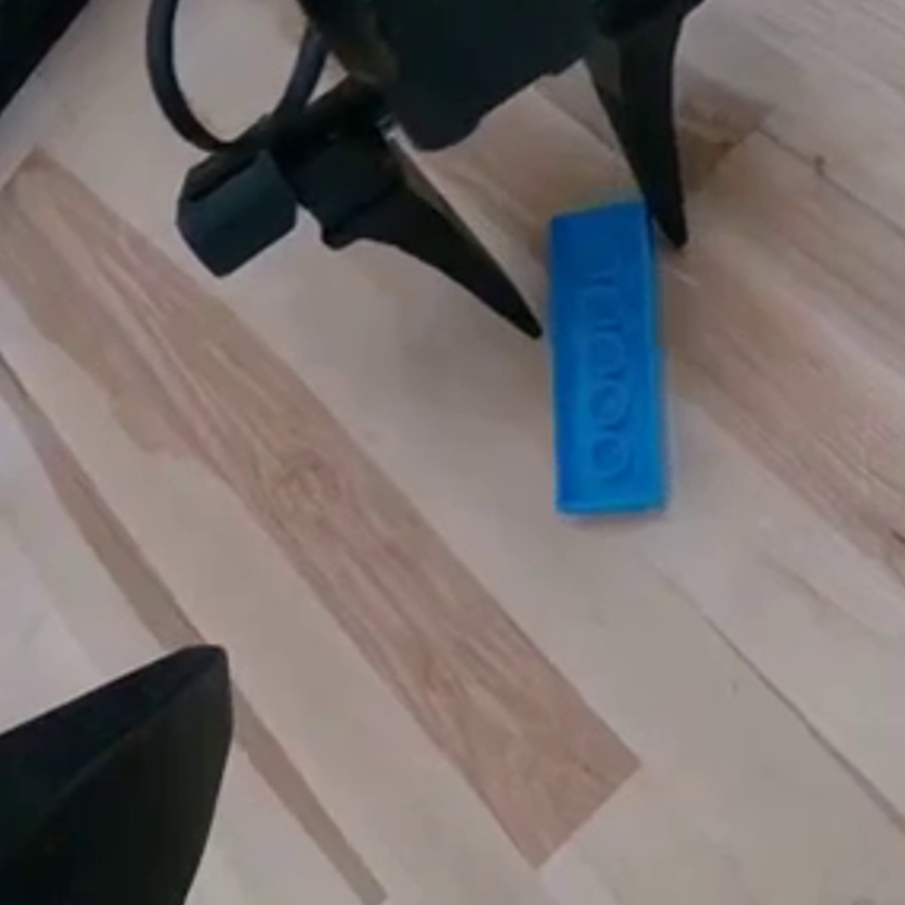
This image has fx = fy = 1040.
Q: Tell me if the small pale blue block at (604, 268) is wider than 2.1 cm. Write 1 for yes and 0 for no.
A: 1
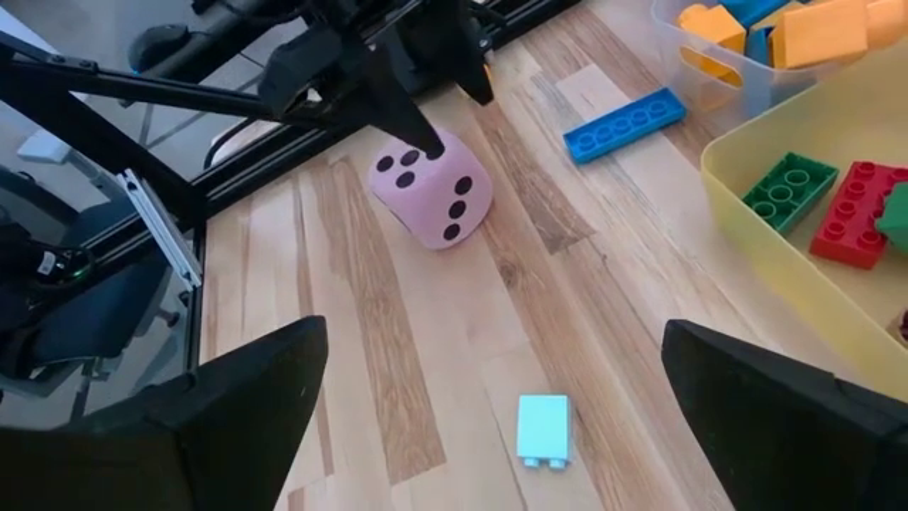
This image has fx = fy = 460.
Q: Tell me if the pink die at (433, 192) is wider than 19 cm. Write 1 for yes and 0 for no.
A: 0
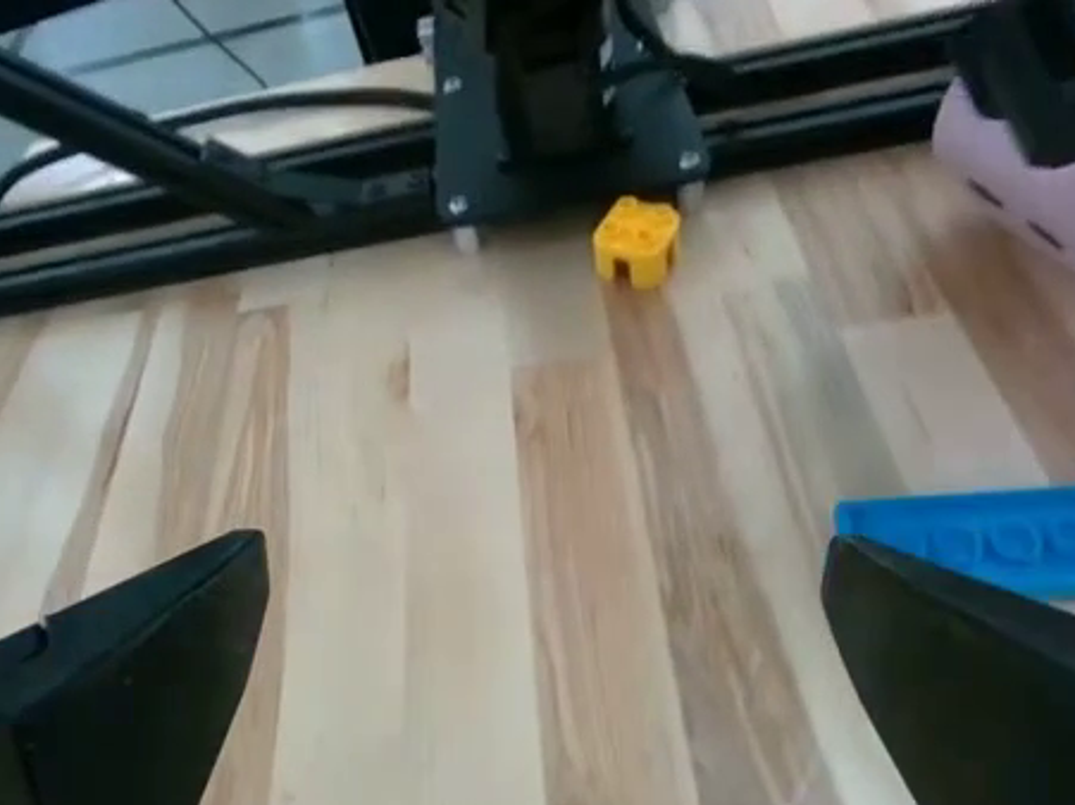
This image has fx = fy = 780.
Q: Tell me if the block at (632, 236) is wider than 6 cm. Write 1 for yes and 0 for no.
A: 0
